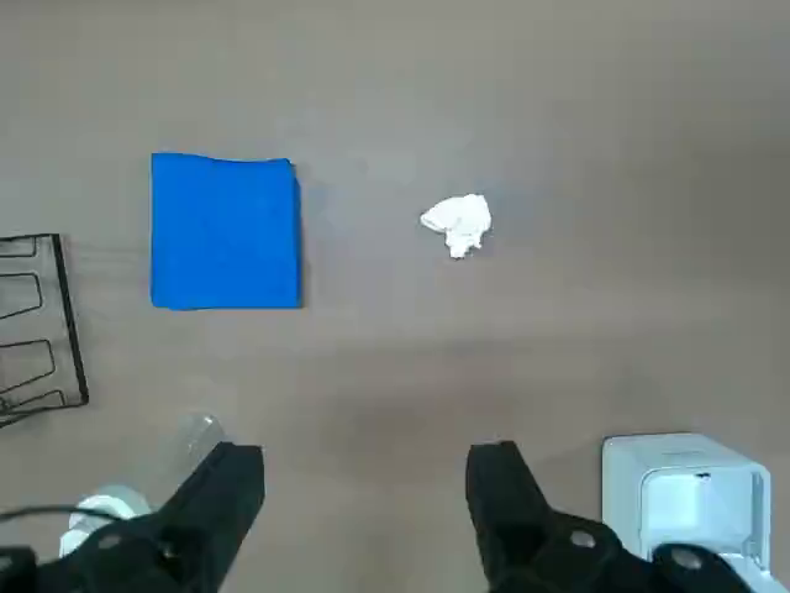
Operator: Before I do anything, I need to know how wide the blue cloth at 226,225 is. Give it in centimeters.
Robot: About 17.9cm across.
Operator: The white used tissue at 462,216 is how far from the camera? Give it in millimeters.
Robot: The white used tissue at 462,216 sits about 612mm away.
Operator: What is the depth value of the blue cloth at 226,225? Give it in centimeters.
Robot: Roughly 58.6cm.
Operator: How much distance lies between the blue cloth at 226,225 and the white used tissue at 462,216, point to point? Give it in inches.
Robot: I get 11.6in.
